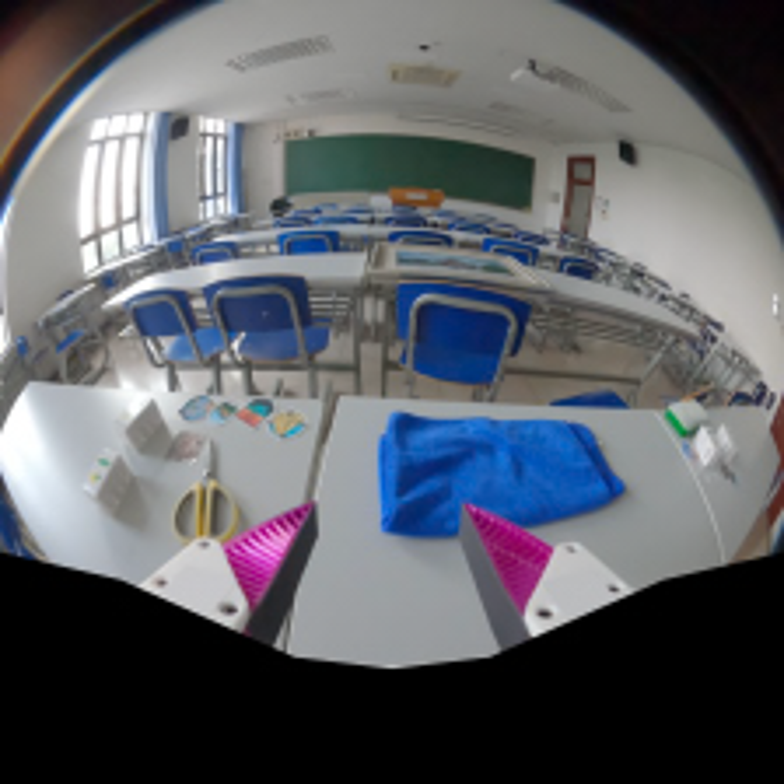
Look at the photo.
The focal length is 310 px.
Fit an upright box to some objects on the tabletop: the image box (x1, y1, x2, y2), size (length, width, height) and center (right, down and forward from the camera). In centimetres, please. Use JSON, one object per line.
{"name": "blue towel", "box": [378, 413, 626, 536], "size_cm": [30.0, 14.5, 2.7], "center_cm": [13.5, 8.7, 32.2]}

